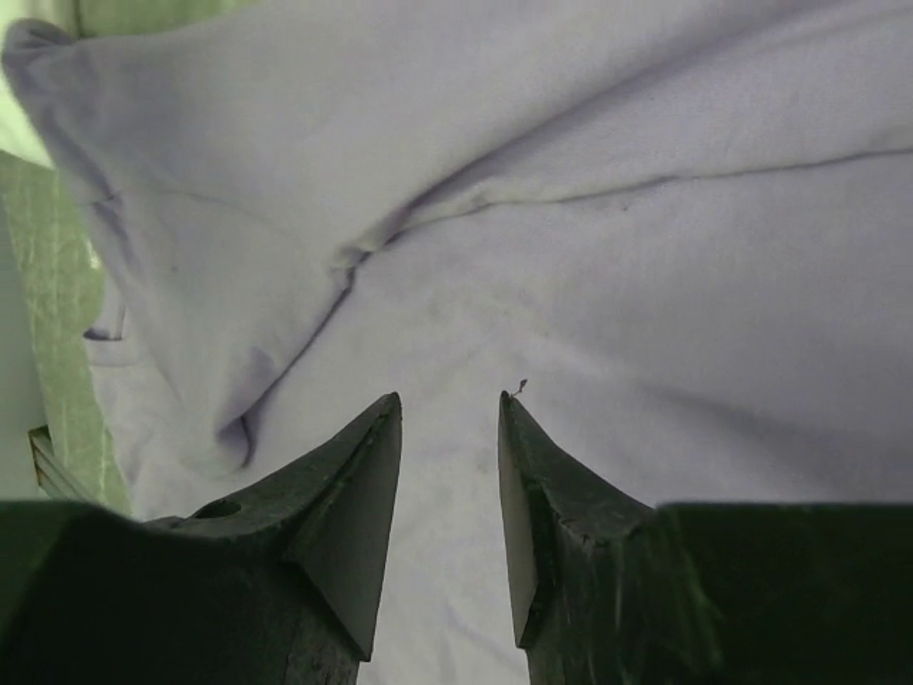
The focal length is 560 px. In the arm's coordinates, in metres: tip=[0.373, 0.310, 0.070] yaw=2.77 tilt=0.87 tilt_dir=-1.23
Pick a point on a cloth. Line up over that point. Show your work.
Cloth: at (638, 207)
Going straight down, the gripper lands at: (540, 366)
Gap right in the image ≈ 0.030 m
Gap up in the image ≈ 0.052 m
Image right, in the arm's axes = (cos(yaw), sin(yaw)) = (cos(2.77), sin(2.77)) = (-0.932, 0.363)
Image up, in the arm's axes = (-sin(yaw), cos(yaw)) = (-0.363, -0.932)
Move = gap right * image right + gap up * image up = 0.030 * (-0.932, 0.363) + 0.052 * (-0.363, -0.932) = (-0.047, -0.038) m
Target = tip + move = (0.373, 0.310) + (-0.047, -0.038) = (0.326, 0.272) m
Length of the move = sqrt((-0.047)^2 + (-0.038)^2) = 0.060 m
Lined up to begin with (within 0.02 m)? 0.060 >= 0.02, so no
